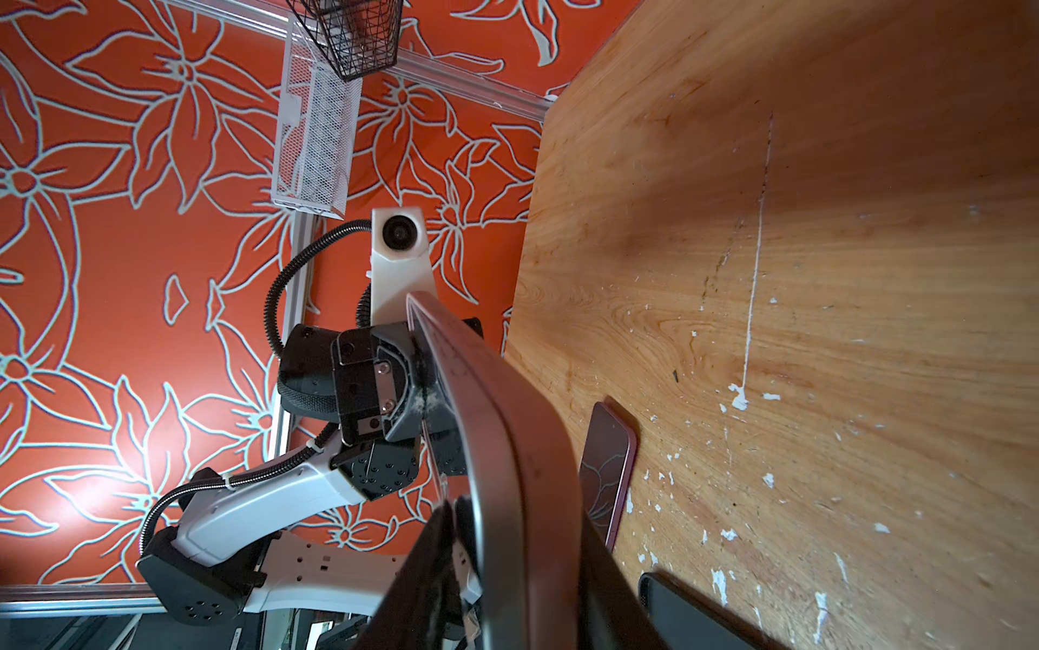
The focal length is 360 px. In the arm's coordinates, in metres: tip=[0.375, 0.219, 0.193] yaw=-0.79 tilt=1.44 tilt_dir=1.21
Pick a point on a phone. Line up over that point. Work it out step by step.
Phone: at (607, 459)
Where the gripper would land: (950, 546)
Error right in the picture ≈ -0.204 m
Error up in the picture ≈ 0.091 m
Picture right, in the arm's axes = (cos(yaw), sin(yaw)) = (cos(-0.79), sin(-0.79)) = (0.704, -0.710)
Picture up, in the arm's axes = (-sin(yaw), cos(yaw)) = (0.710, 0.704)
Move = error right × picture right + error up × picture up = -0.204 × (0.704, -0.710) + 0.091 × (0.710, 0.704) = (-0.079, 0.209) m
Target = tip + move = (0.375, 0.219) + (-0.079, 0.209) = (0.296, 0.428) m
Distance to move = √((-0.079)² + 0.209²) = 0.223 m
Lined up before moving (within 0.02 m)? 0.223 ≥ 0.02, so no
